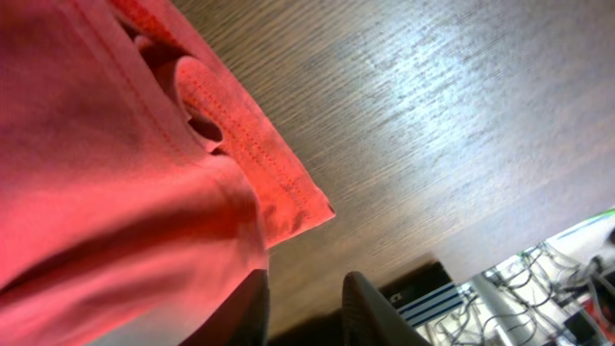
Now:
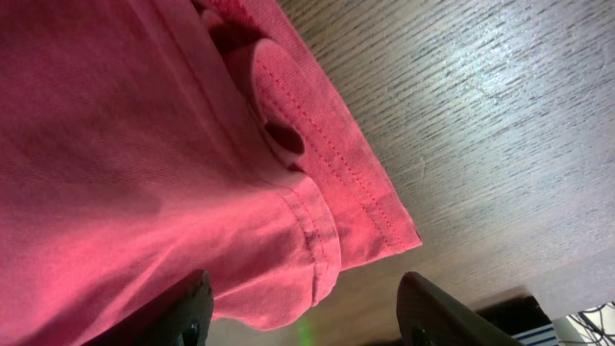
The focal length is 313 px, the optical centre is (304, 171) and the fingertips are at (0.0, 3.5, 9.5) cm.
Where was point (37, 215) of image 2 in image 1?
out of view
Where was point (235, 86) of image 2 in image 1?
[163, 91]
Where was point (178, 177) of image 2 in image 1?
[122, 163]
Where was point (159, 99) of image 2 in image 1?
[104, 103]
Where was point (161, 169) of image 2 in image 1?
[109, 157]
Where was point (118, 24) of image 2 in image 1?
[69, 49]
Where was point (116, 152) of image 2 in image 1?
[70, 145]
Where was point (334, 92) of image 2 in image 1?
[247, 95]
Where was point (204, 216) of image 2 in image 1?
[147, 196]
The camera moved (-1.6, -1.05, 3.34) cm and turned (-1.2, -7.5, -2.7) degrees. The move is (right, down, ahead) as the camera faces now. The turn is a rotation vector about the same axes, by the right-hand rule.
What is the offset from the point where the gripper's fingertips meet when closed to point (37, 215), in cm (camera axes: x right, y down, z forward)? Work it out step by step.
Match in image 1: out of view, so can't triangulate
Depth by eye ≈ 11.1 cm
Right of the camera = (x - centre x) × depth / focal length = (37 - 304) × 11.1 / 313 = -9.5 cm
Down from the camera = (y - centre y) × depth / focal length = (215 - 171) × 11.1 / 313 = 1.6 cm
From the fingertips = (right, down, depth) - fingertips = (-9.5, 1.6, 11.1) - (0.0, 3.5, 9.5) = (-9.5, -1.9, 1.6) cm
Between the fingers? no
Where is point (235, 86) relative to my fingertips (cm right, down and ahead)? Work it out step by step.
Match in image 1: (163, 91)
Lens distortion: small
Corrected for the turn = (163, 91) rotated by (1.2, 7.5, 2.7) degrees = (213, 83)
Shift in x = 213 - 235 = -22 px
Pixels from centre = 213 - 304 = -91 px
Depth = (focal length × move right - pixels from centre × move ahead) / shift = (313 × (-1.6) - (-91) × 3.34) / (-22) = (-500.8 - (-303.94)) / (-22) = -196.86 / (-22) = 8.9 cm
Right of the camera = (x - centre x) × depth / focal length = (235 - 304) × 8.9 / 313 = -2.0 cm
Down from the camera = (y - centre y) × depth / focal length = (86 - 171) × 8.9 / 313 = -2.4 cm
From the fingertips = (right, down, depth) - fingertips = (-2.0, -2.4, 8.9) - (0.0, 3.5, 9.5) = (-2.0, -5.9, -0.6) cm
Between the fingers? no
